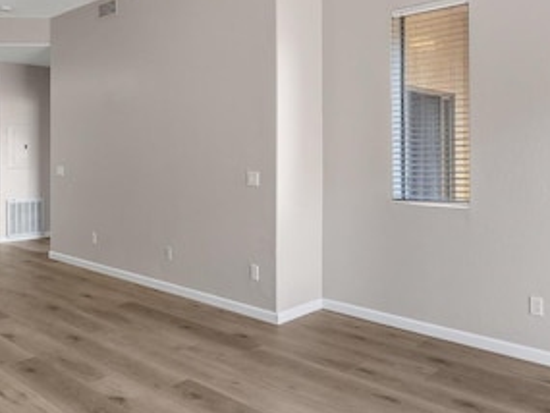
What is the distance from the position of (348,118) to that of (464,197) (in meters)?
1.13

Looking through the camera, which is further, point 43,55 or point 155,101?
point 43,55

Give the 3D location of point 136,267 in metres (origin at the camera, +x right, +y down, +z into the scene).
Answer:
(-1.48, 0.62, 5.79)

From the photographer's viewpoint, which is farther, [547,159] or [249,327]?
[249,327]

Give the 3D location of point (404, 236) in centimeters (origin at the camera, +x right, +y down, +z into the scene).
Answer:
(98, 21, 440)

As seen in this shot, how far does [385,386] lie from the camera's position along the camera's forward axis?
3433 mm

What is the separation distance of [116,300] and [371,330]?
7.64 feet

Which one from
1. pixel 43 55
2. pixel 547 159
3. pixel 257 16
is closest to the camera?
pixel 547 159

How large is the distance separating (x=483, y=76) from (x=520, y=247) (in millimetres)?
1190

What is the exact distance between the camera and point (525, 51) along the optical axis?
370cm

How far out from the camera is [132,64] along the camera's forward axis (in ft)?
18.4

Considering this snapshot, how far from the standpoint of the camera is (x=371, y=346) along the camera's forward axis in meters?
4.10

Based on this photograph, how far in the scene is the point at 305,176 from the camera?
4.73 m

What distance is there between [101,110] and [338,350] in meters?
3.77

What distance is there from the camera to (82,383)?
3327 millimetres

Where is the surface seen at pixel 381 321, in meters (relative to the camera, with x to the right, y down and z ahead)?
(0.82, 0.89, 4.59)

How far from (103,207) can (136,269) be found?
2.89 ft

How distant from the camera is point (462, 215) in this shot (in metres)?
4.09

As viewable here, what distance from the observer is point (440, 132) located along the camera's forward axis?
4235mm

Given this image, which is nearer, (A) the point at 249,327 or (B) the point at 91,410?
(B) the point at 91,410

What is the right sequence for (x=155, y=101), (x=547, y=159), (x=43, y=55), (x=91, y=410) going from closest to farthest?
(x=91, y=410)
(x=547, y=159)
(x=155, y=101)
(x=43, y=55)

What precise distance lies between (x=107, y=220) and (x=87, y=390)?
10.3 feet

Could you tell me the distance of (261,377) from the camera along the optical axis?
3.52 m
